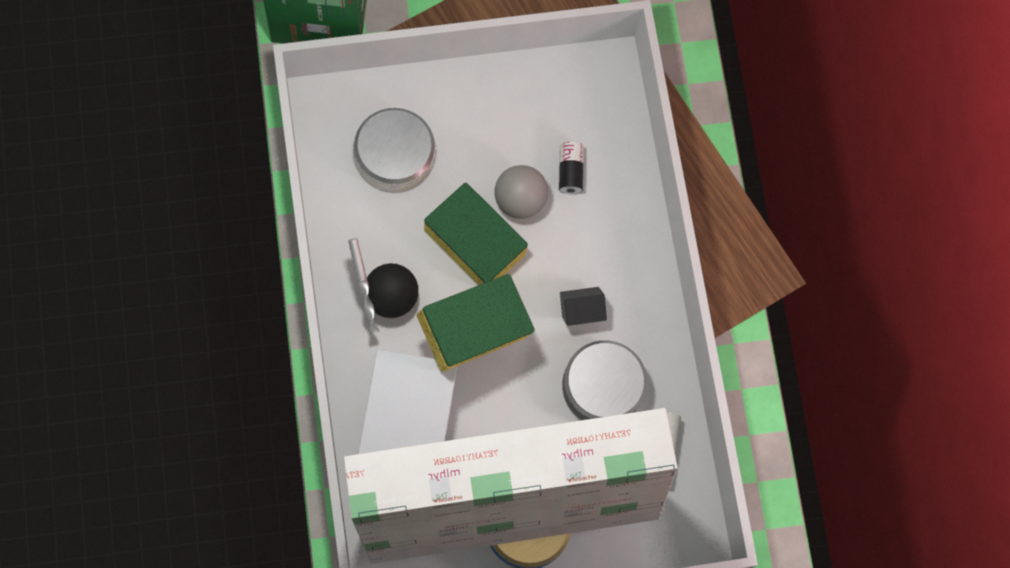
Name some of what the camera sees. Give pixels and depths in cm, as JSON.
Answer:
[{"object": "box", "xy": [511, 485], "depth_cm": 142.3}]

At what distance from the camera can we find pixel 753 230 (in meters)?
1.758

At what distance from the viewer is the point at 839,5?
7.196 feet

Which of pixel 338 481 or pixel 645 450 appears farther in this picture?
pixel 338 481

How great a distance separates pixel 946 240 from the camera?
6.228 feet

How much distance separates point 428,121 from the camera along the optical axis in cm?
176.8

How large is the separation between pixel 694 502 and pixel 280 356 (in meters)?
1.065

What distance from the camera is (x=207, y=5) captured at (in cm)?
273.2

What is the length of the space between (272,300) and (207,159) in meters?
0.260

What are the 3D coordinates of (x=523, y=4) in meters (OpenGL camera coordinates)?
(0.020, 0.309, -1.811)

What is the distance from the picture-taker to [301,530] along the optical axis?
8.256 ft

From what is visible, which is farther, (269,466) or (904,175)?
(269,466)

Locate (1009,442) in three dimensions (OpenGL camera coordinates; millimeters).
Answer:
(547, -172, -1780)

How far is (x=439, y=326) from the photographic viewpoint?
1.607 meters

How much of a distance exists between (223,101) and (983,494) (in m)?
1.403

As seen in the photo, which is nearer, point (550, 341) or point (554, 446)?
point (554, 446)

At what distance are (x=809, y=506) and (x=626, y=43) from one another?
1040 mm

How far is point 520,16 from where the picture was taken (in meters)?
1.728
